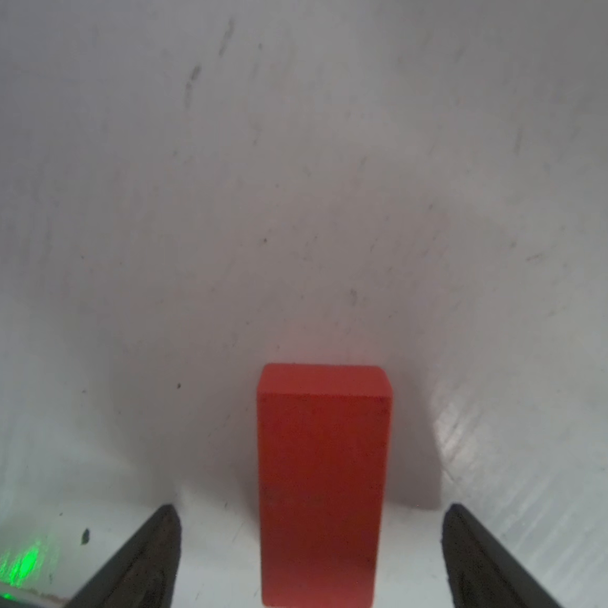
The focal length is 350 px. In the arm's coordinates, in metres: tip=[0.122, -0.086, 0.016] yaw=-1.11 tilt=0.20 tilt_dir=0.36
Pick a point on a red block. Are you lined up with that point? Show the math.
Red block: at (322, 405)
Where the gripper would land: (292, 511)
Offset right in the picture ≈ 0.006 m
Offset up in the picture ≈ 0.037 m
Picture right, in the arm's axes = (cos(yaw), sin(yaw)) = (cos(-1.11), sin(-1.11)) = (0.445, -0.896)
Picture up, in the arm's axes = (-sin(yaw), cos(yaw)) = (0.896, 0.445)
Move = offset right × picture right + offset up × picture up = 0.006 × (0.445, -0.896) + 0.037 × (0.896, 0.445) = (0.036, 0.011) m
Goal = tip + move = (0.122, -0.086) + (0.036, 0.011) = (0.158, -0.075) m
Length of the move = √(0.036² + 0.011²) = 0.038 m
Lined up (within 0.02 m)? 0.038 ≥ 0.02, so no
